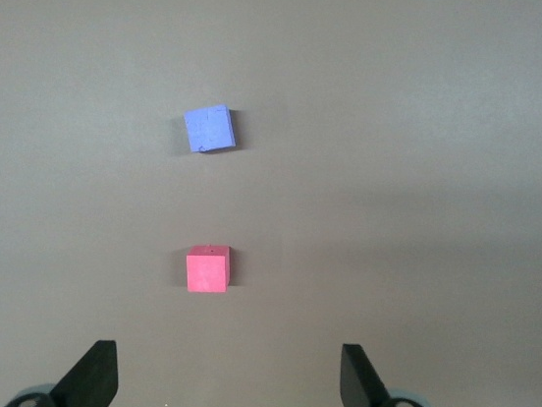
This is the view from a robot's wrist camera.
(1) The purple block, relative to the gripper: left side or right side? Answer in a sentence.
Solution: The lateral correction needed for the purple block is to the left.
(2) Distance from the jaw tips to the pinkish-red cube along the approach axis? Answer in a sentence.
Solution: Projected onto the approach axis, the distance from the fingertips to the pinkish-red cube comes to 417mm.
(3) To point directly at the purple block, which way does the arm need to shift in the wrist camera view, upward or downward? Answer in a sentence.
Solution: In the wrist camera frame, the gripper points at the purple block by going up.
(4) How far forward must the end effector still travel before its fingertips come level with the purple block? Answer in a sentence.
Solution: The fingertips would come level with the purple block after a forward move of 398mm.
(5) Is the target, the pinkish-red cube, left or right of where the fingers are? Answer in a sentence.
Solution: To center on the pinkish-red cube, the arm must translate left.
